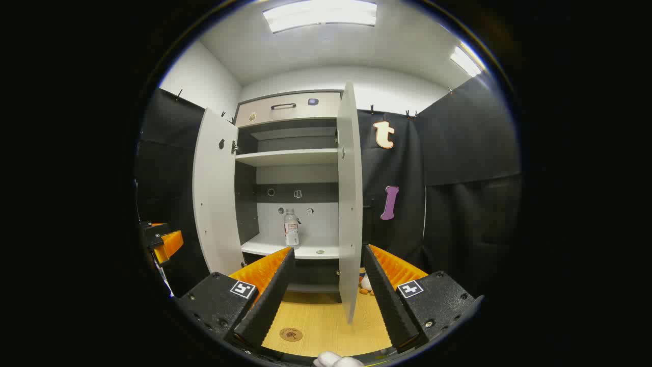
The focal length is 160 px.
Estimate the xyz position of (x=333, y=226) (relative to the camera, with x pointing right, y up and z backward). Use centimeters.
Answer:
(3.8, -18.8, -83.3)

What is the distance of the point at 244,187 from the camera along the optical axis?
0.670 metres

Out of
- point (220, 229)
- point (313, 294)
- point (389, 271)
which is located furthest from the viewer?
point (313, 294)

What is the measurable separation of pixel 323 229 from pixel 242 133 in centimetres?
71.3

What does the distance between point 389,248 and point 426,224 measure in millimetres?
393

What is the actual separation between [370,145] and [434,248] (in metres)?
1.083

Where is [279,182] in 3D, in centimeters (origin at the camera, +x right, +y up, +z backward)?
(-25.2, 8.0, -81.1)

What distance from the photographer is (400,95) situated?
98.4cm

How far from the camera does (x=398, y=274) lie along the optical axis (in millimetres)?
89

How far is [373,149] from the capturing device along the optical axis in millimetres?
1016

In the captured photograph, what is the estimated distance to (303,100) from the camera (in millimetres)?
531

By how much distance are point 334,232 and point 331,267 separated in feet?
0.732

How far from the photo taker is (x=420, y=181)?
104.9 cm

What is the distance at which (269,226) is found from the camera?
0.827 m

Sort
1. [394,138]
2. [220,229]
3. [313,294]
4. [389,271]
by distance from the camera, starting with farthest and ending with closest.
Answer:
[394,138], [313,294], [220,229], [389,271]

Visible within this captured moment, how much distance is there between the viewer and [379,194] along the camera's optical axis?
3.451 feet

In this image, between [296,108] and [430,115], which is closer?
[296,108]

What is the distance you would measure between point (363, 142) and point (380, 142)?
0.127m

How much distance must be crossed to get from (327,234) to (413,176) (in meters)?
0.812

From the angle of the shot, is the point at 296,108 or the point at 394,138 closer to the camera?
the point at 296,108

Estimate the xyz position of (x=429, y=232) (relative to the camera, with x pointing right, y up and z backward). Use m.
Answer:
(0.859, -0.350, -1.030)

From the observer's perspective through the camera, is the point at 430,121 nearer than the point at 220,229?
No

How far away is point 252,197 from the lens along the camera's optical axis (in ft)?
2.484
